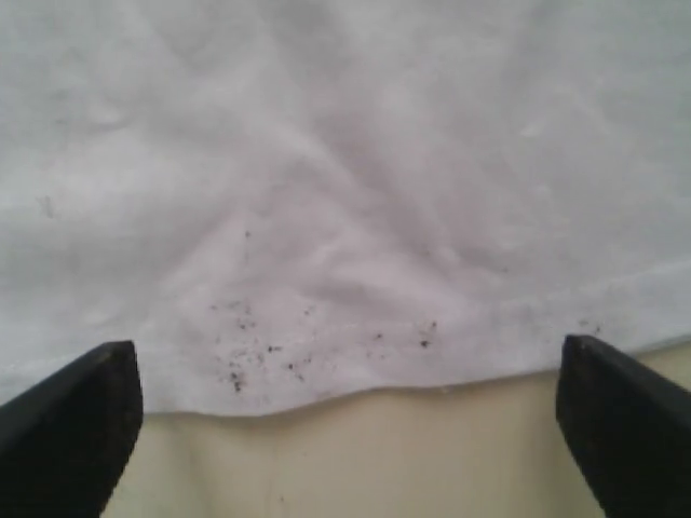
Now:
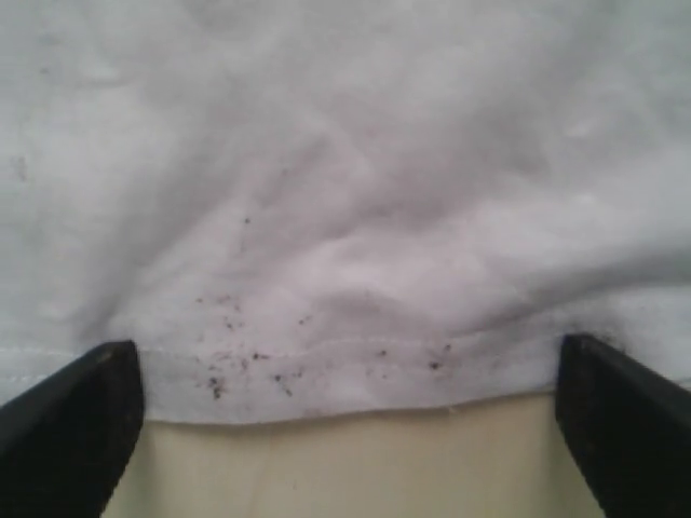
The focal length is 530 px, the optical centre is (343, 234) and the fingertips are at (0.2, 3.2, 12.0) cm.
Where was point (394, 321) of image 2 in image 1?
[386, 308]
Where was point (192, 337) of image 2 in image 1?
[211, 339]
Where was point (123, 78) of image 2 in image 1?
[126, 119]
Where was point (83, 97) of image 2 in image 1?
[94, 141]
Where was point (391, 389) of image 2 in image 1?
[389, 367]
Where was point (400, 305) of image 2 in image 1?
[390, 294]
